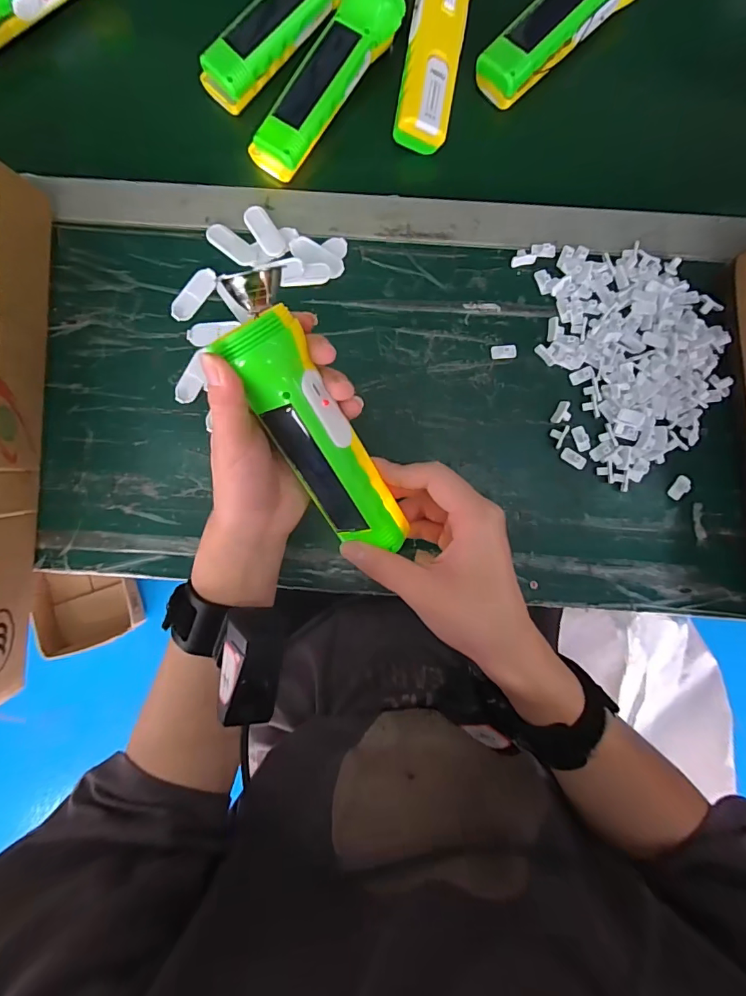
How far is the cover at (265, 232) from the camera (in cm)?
39.8
